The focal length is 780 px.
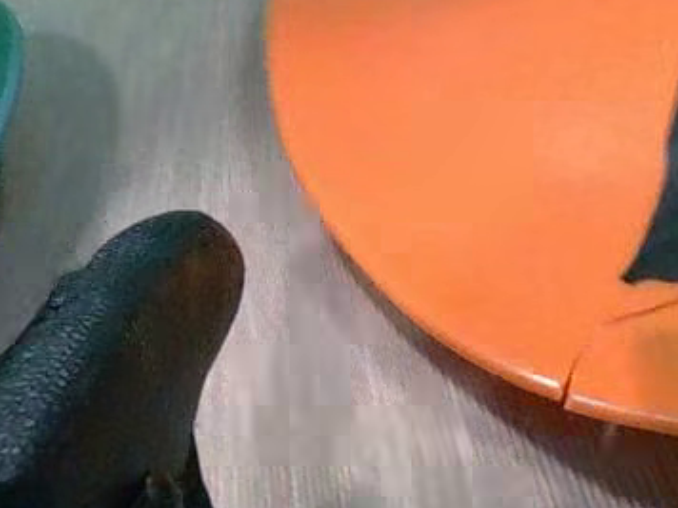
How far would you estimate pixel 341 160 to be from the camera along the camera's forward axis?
15.6 centimetres

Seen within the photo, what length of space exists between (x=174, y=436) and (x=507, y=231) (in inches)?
2.93

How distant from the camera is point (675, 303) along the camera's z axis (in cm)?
11.6

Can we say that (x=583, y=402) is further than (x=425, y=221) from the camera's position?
No

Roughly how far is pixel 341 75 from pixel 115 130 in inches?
3.55

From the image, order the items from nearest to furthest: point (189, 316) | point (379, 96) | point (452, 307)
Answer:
1. point (189, 316)
2. point (452, 307)
3. point (379, 96)

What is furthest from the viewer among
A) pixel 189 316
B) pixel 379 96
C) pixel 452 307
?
pixel 379 96

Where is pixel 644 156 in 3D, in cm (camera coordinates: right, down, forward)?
(5.6, -1.8, 13.7)

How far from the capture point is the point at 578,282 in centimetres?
12.5

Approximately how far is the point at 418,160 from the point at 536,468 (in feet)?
0.20

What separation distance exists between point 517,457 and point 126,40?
0.20 meters

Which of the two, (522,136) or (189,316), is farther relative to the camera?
(522,136)

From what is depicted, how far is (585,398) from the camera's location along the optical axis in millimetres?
107

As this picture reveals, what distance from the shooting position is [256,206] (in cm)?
18.9

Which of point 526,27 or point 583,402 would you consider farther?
point 526,27

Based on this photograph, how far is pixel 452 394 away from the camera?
0.14 m

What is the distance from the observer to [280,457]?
144mm

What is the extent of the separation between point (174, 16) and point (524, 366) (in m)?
0.20

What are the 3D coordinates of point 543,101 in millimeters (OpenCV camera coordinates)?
(42, -31, 153)

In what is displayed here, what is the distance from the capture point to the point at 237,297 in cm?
10.8

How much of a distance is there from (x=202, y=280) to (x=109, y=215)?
0.12 m

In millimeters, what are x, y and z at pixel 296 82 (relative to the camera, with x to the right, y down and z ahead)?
(-9, -38, 173)

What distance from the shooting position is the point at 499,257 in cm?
13.3
